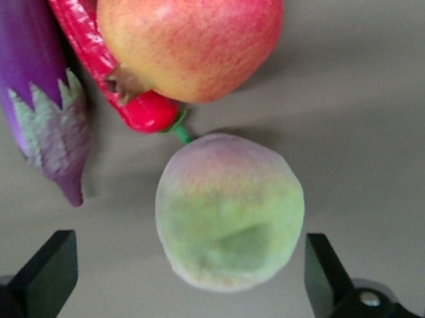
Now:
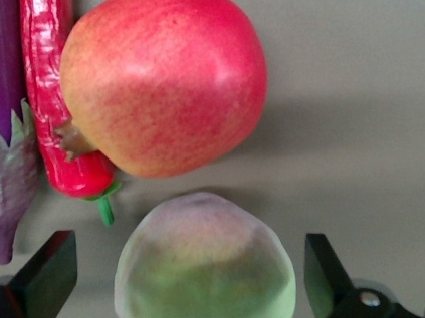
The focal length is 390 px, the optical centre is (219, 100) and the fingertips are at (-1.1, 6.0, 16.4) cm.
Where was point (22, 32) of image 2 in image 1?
[54, 12]
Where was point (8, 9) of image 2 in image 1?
out of view
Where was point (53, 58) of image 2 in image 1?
[88, 26]
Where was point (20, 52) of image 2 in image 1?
[58, 29]
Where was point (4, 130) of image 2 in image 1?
[55, 97]
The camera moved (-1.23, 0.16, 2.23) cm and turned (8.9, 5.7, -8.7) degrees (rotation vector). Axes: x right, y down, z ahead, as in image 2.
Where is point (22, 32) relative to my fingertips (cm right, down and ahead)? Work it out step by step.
Same point in image 1: (54, 12)
Lens distortion: small
Corrected for the turn = (54, 12) rotated by (-8.9, -5.7, 8.7) degrees = (23, 44)
Disparity in y = 44 - 32 = 12 px
Pixels from centre = 44 - 100 = -56 px
Depth = (focal length * move down - pixels from centre * move ahead) / disparity = (390 * 0.16 - (-56) * 2.23) / 12 = (62.4 - (-124.88)) / 12 = 187.28 / 12 = 15.6 cm
Right of the camera = (x - centre x) * depth / focal length = (22 - 219) * 15.6 / 390 = -7.9 cm
Down from the camera = (y - centre y) * depth / focal length = (32 - 100) * 15.6 / 390 = -2.7 cm
From the fingertips = (right, down, depth) - fingertips = (-7.9, -2.7, 15.6) - (-1.1, 6.0, 16.4) = (-6.8, -8.7, -0.8) cm
Between the fingers? no
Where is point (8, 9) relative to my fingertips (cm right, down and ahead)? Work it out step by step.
Same point in image 1: out of view, so can't triangulate
Depth by eye ≈ 16.1 cm
Right of the camera = (x - centre x) * depth / focal length = (8 - 219) * 16.1 / 390 = -8.7 cm
Down from the camera = (y - centre y) * depth / focal length = (9 - 100) * 16.1 / 390 = -3.8 cm
From the fingertips = (right, down, depth) - fingertips = (-8.7, -3.8, 16.1) - (-1.1, 6.0, 16.4) = (-7.6, -9.8, -0.3) cm
Between the fingers? no
